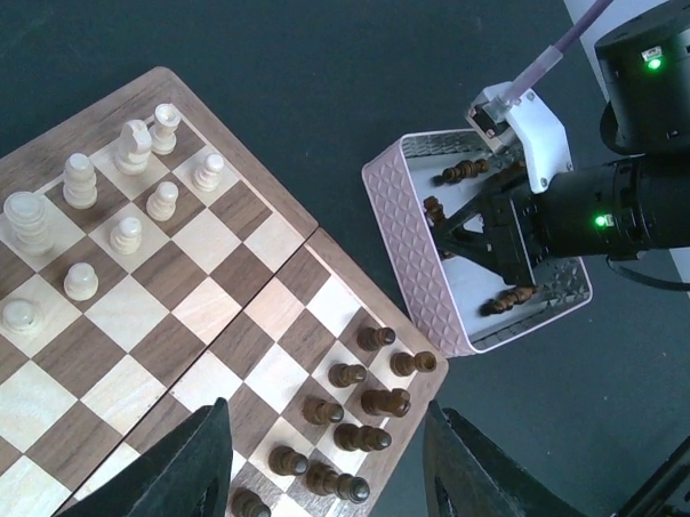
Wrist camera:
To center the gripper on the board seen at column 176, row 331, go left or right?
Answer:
left
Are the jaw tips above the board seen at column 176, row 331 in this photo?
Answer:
no
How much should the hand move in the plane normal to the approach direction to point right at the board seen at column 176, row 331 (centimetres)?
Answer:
left by 8.5, down by 6.2
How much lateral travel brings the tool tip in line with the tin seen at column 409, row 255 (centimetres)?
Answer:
right by 5.9
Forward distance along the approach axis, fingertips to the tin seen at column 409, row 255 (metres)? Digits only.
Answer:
0.243
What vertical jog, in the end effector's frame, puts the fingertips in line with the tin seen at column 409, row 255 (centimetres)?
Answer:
down by 6.2
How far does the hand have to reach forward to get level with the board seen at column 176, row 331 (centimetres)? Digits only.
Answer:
13.5
